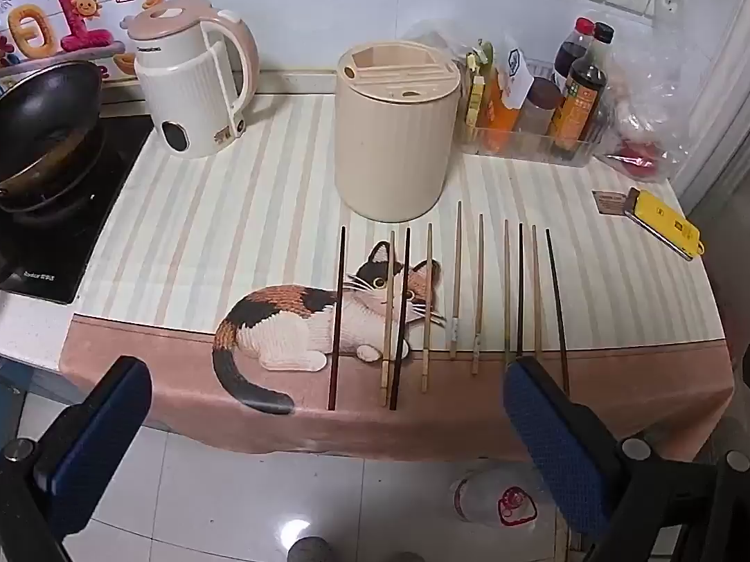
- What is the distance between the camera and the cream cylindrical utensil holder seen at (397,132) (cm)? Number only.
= 45
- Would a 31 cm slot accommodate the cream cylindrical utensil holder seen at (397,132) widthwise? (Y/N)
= Y
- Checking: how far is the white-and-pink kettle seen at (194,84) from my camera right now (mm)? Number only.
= 564
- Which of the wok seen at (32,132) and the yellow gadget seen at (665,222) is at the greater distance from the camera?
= wok
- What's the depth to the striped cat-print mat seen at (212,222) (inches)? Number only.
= 23
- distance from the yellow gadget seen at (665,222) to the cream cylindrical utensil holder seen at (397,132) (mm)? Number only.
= 502
